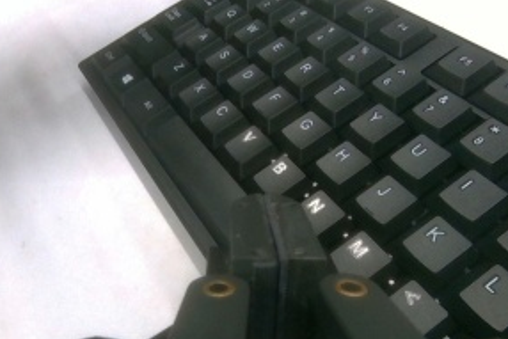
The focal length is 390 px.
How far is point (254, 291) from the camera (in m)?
0.075
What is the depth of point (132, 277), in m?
0.143
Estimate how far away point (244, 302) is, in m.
0.065
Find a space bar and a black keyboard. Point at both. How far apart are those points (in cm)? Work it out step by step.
Space bar: pixel (208, 187), depth: about 13.5 cm
Black keyboard: pixel (293, 91), depth: about 15.0 cm
Difference in the image plane: about 5.0 cm
Depth difference = 15.0 - 13.5 = 1.5 cm
Distance = sqrt(difference in the image plane^2 + depth difference^2) = sqrt(5.0^2 + 1.5^2) = 5.2 cm
